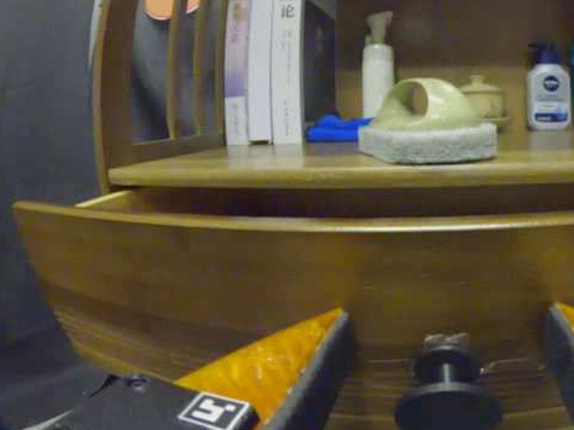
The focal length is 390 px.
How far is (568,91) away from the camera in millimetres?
390

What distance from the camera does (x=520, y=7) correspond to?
40.5 centimetres

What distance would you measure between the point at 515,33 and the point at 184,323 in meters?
0.563

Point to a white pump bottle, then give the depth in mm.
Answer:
(378, 67), 480 mm

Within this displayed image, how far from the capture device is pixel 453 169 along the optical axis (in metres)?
0.195

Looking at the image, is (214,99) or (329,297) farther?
(214,99)

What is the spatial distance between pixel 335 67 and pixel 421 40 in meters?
0.138

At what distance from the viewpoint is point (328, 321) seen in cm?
14.7

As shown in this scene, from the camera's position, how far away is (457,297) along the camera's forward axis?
0.138 m

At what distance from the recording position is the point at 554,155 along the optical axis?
209 mm

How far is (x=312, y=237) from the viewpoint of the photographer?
15.0 centimetres

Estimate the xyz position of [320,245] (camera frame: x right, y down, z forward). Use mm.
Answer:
(13, 13, 150)

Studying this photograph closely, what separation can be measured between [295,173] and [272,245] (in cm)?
9.0

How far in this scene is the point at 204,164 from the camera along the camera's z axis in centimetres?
30.5

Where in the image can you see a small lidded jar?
(482, 99)

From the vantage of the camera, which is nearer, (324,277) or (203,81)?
(324,277)

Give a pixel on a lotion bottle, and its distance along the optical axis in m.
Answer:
(548, 89), 0.401 m

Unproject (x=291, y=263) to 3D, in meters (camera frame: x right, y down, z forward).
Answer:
(0.001, 0.022, 0.158)

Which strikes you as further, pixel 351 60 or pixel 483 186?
pixel 351 60

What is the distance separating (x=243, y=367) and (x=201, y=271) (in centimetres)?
7.1
